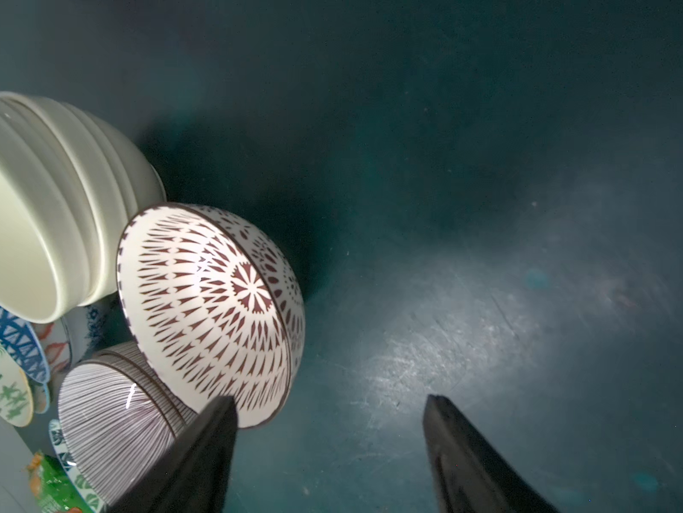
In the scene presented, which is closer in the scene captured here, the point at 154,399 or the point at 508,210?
the point at 508,210

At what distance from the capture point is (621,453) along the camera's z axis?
0.146 meters

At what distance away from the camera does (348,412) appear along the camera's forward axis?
0.650ft

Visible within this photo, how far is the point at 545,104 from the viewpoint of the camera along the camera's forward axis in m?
0.117

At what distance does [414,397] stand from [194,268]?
0.152 m

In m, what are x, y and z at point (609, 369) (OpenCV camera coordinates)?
(0.117, 0.046, 0.137)

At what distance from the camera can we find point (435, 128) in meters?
0.132

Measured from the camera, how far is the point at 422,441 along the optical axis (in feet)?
0.602

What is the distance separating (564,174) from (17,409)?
49.4 centimetres

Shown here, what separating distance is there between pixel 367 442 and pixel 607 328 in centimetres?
14.7

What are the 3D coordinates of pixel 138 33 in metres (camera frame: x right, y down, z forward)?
(-0.131, -0.133, 0.171)

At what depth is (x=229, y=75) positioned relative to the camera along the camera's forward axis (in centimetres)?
15.8

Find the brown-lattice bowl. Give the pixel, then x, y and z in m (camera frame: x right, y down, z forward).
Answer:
(205, 311), at (-0.088, 0.033, 0.178)

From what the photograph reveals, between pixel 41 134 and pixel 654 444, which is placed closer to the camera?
pixel 41 134

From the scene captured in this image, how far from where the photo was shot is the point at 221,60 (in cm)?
15.7

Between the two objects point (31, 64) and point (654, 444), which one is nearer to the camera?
point (654, 444)

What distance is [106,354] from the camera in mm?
178

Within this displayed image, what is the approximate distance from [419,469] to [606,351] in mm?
123
